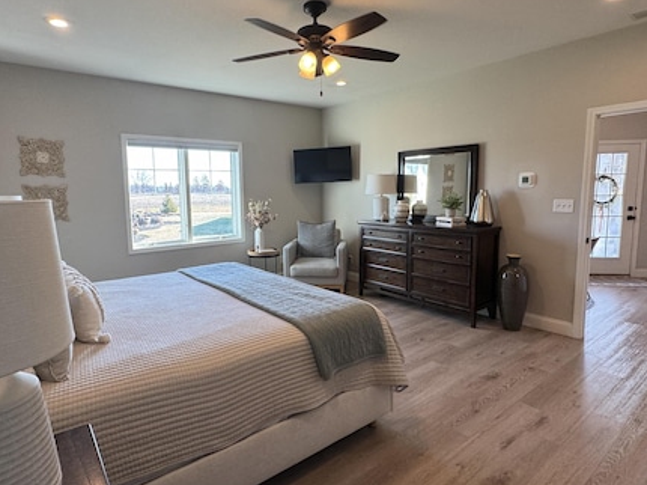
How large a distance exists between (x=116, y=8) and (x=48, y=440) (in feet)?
8.88

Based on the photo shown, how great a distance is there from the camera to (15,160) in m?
3.53

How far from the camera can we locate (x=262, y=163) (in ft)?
17.1

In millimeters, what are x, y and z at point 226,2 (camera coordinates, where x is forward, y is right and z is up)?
(2419, -627, 1542)

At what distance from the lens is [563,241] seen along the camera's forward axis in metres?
3.54

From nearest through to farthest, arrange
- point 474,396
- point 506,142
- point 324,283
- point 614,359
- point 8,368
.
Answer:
1. point 8,368
2. point 474,396
3. point 614,359
4. point 506,142
5. point 324,283

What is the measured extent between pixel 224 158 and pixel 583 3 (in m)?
3.90

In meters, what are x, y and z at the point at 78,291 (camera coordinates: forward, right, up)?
(1.65, -1.07, -0.21)

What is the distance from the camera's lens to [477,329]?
377cm

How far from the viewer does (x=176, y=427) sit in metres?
1.43

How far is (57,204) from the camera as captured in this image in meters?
3.76

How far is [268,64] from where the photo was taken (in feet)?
11.8

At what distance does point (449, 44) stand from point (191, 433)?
3.37m

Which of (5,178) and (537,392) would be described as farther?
(5,178)

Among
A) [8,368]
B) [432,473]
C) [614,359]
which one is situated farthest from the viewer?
[614,359]

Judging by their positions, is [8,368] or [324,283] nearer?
[8,368]

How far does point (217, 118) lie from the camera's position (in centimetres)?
476

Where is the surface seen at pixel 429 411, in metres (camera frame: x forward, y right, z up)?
(2.42, 0.65, -1.04)

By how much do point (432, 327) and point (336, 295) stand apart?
6.00ft

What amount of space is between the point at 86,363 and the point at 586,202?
3770 millimetres

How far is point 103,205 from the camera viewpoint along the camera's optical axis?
4.05 m

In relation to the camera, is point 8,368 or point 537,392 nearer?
point 8,368

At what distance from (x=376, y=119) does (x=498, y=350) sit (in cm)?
312
